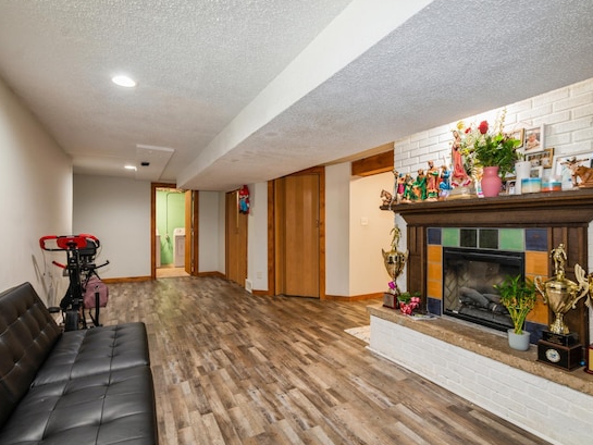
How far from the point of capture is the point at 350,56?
5.01 feet

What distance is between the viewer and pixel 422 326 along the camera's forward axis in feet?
8.69

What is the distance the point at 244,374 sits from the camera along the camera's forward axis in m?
2.68

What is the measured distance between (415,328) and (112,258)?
20.9 feet

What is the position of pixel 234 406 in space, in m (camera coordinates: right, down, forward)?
(-0.42, 1.25, 2.22)

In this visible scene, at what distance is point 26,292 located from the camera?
2.13m

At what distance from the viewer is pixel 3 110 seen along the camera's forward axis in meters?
2.33

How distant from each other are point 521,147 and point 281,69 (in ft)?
5.67

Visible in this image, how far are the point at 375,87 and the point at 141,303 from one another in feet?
15.8

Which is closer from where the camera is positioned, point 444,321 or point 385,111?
point 385,111

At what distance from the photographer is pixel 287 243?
5645 mm

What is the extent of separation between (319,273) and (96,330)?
11.4 feet

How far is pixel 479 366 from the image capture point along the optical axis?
225 centimetres

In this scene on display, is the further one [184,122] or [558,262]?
[184,122]

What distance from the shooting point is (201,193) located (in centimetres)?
775

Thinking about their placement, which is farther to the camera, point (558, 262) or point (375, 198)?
point (375, 198)

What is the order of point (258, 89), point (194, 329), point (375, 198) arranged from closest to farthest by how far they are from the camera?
point (258, 89)
point (194, 329)
point (375, 198)

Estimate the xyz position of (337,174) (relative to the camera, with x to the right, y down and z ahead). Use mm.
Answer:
(676, -781, 5289)

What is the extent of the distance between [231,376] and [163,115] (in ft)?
7.79

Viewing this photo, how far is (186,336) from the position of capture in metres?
3.57

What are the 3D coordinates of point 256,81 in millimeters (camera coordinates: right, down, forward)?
(-284, -1002, 2309)

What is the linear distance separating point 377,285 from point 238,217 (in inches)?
119

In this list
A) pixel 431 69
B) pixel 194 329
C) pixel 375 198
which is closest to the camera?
pixel 431 69
